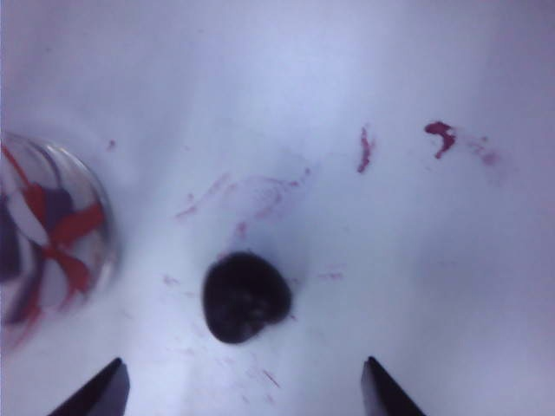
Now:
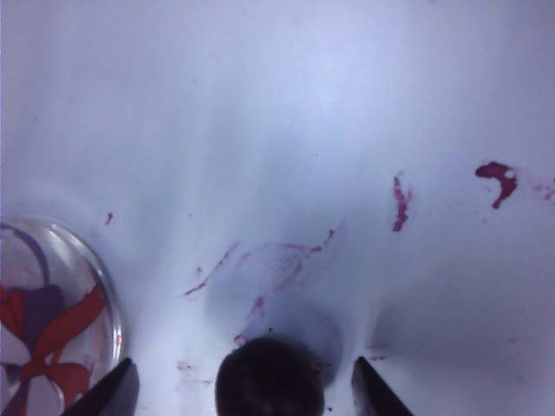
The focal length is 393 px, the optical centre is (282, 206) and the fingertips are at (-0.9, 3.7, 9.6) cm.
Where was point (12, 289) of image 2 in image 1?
[35, 183]
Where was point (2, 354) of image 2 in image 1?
[27, 230]
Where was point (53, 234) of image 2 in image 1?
[60, 153]
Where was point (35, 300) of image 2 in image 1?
[52, 197]
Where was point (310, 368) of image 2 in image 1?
[282, 277]
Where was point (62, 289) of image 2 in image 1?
[71, 195]
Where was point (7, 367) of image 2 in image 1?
[31, 243]
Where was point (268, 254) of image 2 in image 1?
[252, 186]
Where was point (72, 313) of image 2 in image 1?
[79, 217]
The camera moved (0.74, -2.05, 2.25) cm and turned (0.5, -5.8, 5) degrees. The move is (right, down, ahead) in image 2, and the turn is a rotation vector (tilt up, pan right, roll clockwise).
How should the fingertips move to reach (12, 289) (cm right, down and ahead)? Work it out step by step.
Same point in image 1: (35, 183)
Lens distortion: small
With the camera's turn undone = (35, 183) rotated by (-0.5, 5.8, -5) degrees = (87, 206)
Parallax in y = 206 - 289 = -83 px
Pixels from centre = 206 - 206 = 0 px
Depth = (focal length · move down - pixels from centre · move ahead) / parallax = (393 · (-2.05) - 0 · 2.25) / (-83) = (-805.65 - 0) / (-83) = -805.65 / (-83) = 9.7 cm
Right of the camera = (x - centre x) · depth / focal length = (12 - 282) · 9.7 / 393 = -6.7 cm
Down from the camera = (y - centre y) · depth / focal length = (289 - 206) · 9.7 / 393 = 2.0 cm
Offset = (right, down, depth) - fingertips = (-6.7, 2.0, 9.7) - (-0.9, 3.7, 9.6) = (-5.8, -1.7, 0.1) cm
Between the fingers? no
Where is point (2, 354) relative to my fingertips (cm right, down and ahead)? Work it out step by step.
Same point in image 1: (27, 230)
Lens distortion: small
With the camera's turn undone = (27, 230) rotated by (-0.5, 5.8, -5) degrees = (83, 251)
Parallax in y = 251 - 354 = -103 px
Pixels from centre = 251 - 206 = 45 px
Depth = (focal length · move down - pixels from centre · move ahead) / parallax = (393 · (-2.05) - 45 · 2.25) / (-103) = (-805.65 - 101.25) / (-103) = -906.9 / (-103) = 8.8 cm
Right of the camera = (x - centre x) · depth / focal length = (2 - 282) · 8.8 / 393 = -6.3 cm
Down from the camera = (y - centre y) · depth / focal length = (354 - 206) · 8.8 / 393 = 3.3 cm
Offset = (right, down, depth) - fingertips = (-6.3, 3.3, 8.8) - (-0.9, 3.7, 9.6) = (-5.4, -0.4, -0.8) cm
Between the fingers? no
